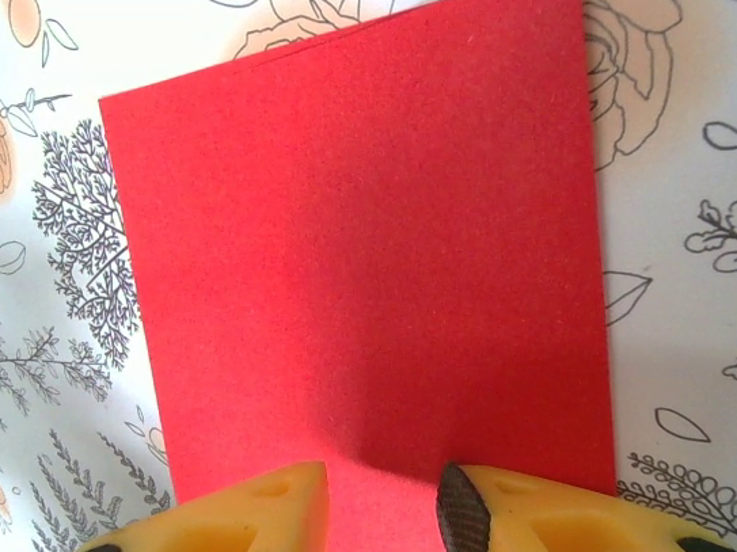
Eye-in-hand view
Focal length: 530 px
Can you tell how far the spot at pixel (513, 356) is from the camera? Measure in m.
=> Roughly 0.077 meters.
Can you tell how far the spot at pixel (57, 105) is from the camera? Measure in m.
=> Roughly 0.119 meters.
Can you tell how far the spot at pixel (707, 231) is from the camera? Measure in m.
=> Roughly 0.060 meters.
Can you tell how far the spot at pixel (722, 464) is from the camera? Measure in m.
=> Roughly 0.066 meters.
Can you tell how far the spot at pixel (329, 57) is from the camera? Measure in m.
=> Roughly 0.080 meters.
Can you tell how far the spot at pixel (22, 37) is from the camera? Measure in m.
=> Roughly 0.119 meters.
